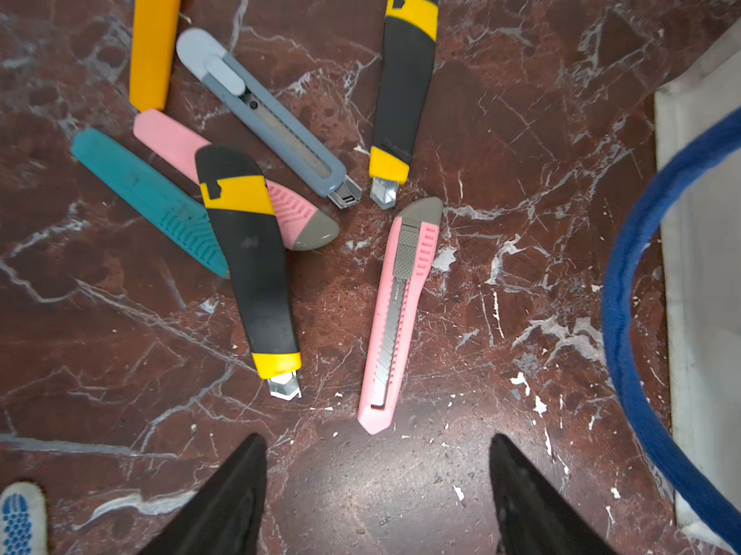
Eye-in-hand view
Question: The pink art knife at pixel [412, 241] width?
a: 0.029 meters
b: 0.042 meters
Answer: a

